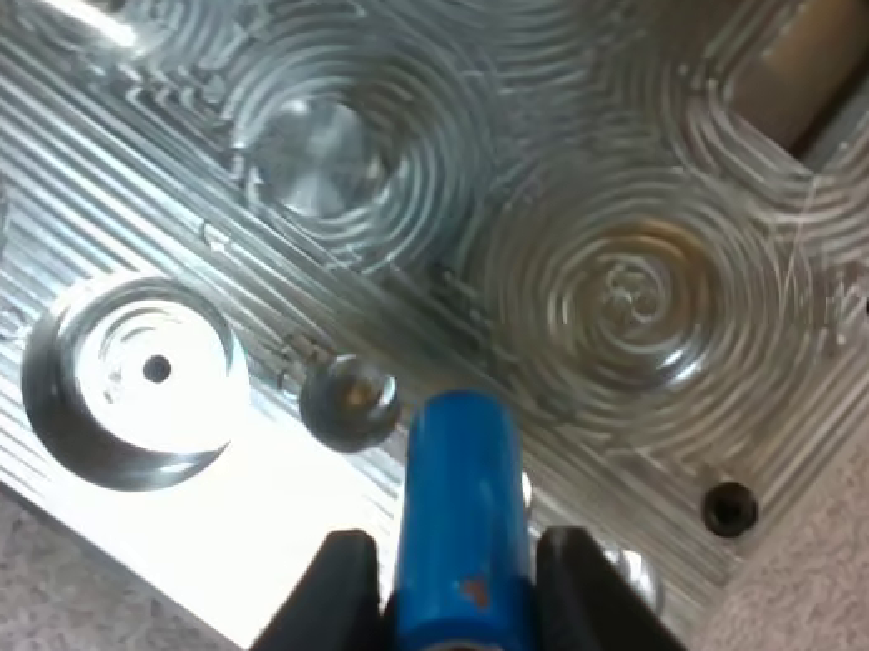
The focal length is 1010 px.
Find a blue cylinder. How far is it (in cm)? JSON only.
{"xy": [462, 588], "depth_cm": 10.3}
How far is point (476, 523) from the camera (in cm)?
11.3
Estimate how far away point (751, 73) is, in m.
0.175
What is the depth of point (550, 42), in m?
0.173
